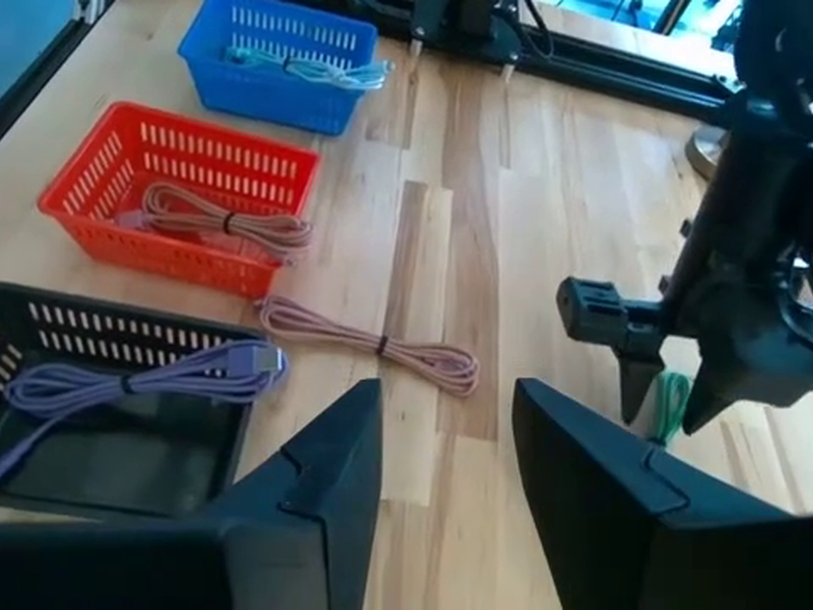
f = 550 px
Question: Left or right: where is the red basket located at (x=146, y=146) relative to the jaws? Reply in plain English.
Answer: Aligning the TCP with the red basket located at (x=146, y=146) requires a shift to the left.

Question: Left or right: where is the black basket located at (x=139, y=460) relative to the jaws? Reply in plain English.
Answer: Aligning the TCP with the black basket located at (x=139, y=460) requires a shift to the left.

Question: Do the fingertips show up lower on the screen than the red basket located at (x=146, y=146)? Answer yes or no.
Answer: Yes.

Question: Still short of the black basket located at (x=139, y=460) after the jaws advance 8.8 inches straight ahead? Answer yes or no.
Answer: no

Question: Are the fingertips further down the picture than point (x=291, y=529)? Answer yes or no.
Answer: No.

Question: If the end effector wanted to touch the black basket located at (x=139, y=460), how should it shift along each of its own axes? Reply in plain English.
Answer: The hand-frame displacement from the fingertips to the black basket located at (x=139, y=460) is 164 millimetres left, 139 millimetres down and 168 millimetres forward.

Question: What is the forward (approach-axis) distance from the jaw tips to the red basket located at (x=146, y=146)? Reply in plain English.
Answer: To be level with the red basket located at (x=146, y=146), the gripper must still advance 332 millimetres.

